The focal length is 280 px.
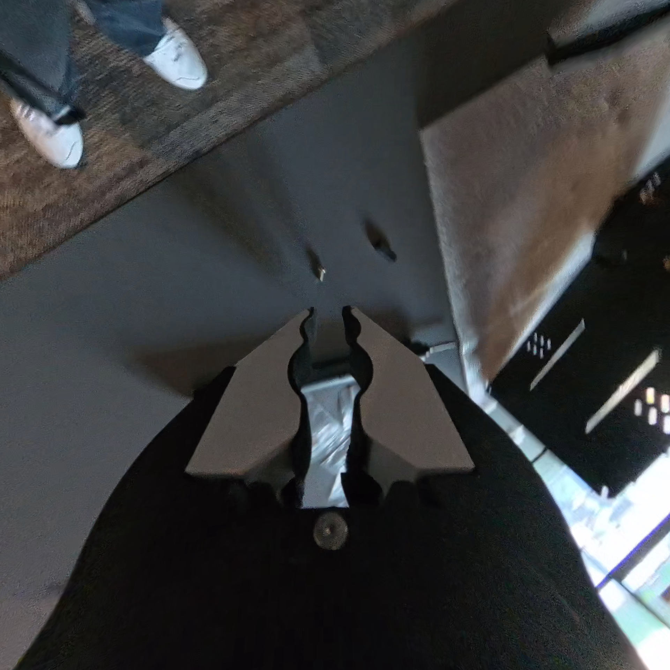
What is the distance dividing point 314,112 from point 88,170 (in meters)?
1.085

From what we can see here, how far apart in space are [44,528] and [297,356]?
178mm

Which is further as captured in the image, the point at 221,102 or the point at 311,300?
the point at 221,102

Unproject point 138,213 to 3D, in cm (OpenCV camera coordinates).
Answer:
(-7.8, -4.8, 11.2)

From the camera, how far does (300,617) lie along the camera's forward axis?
0.134 ft

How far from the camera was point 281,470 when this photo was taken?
70mm

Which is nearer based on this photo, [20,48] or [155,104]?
[20,48]

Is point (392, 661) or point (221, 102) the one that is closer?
point (392, 661)

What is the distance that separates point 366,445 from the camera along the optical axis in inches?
2.78

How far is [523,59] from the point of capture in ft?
0.495

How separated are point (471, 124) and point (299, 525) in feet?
0.655

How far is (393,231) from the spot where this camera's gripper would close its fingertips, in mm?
61

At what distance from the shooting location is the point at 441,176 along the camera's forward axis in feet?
0.528

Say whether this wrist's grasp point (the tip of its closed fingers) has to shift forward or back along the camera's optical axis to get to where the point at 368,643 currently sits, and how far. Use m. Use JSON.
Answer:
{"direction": "back", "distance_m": 0.114}

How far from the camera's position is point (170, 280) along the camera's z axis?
0.415 ft

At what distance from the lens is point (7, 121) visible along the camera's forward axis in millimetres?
735

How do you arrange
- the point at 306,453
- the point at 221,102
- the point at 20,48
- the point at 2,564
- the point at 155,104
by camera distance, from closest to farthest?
the point at 306,453 < the point at 2,564 < the point at 20,48 < the point at 155,104 < the point at 221,102

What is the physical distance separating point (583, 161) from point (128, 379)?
1.064 feet

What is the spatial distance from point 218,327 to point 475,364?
22.7 centimetres

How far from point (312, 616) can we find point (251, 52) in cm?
127.2

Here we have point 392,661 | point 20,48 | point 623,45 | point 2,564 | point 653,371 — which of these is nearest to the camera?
point 392,661

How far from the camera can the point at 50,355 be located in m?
0.119

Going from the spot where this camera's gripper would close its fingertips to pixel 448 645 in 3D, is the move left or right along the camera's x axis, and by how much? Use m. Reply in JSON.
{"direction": "right", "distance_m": 0.017}

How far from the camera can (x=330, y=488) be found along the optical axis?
25.1cm

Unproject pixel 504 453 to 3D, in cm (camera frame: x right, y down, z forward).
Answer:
(4.1, 2.8, 6.7)

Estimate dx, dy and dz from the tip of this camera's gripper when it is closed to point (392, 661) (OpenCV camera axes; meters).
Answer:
(0.009, 0.056, -0.116)

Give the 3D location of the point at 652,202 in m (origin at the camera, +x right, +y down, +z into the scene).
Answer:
(0.247, -0.103, 0.219)
